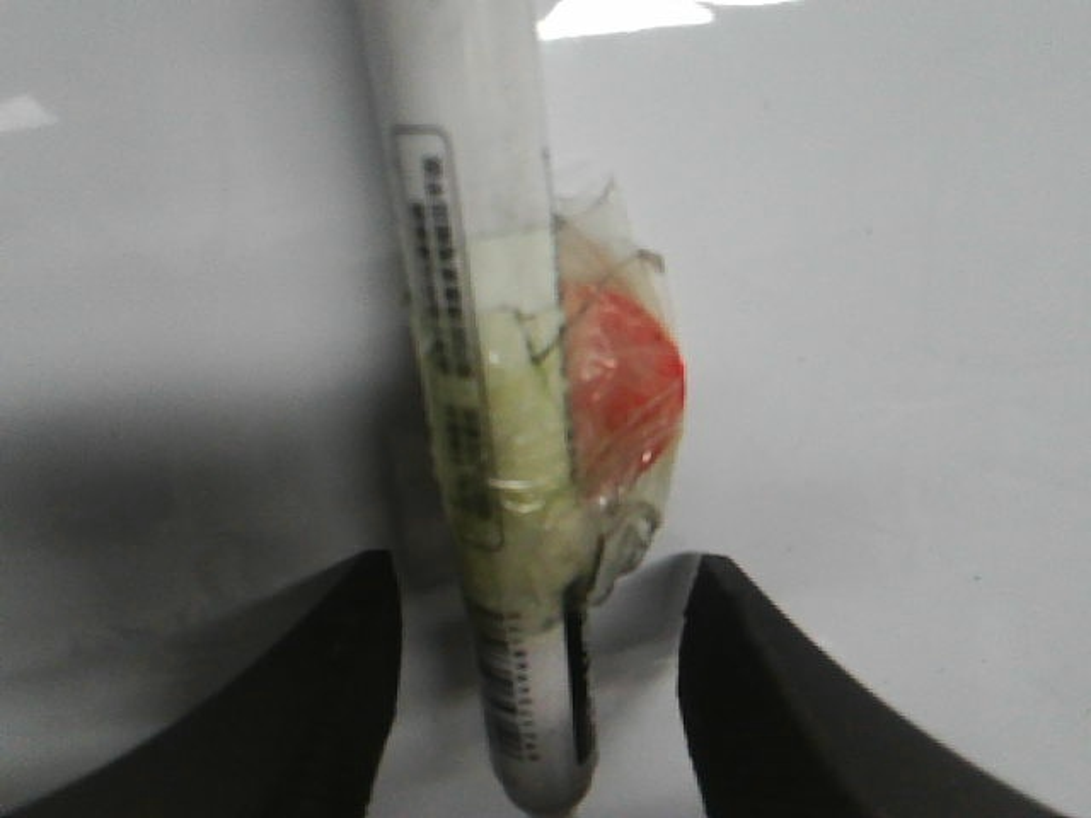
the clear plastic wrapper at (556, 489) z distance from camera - 4 in
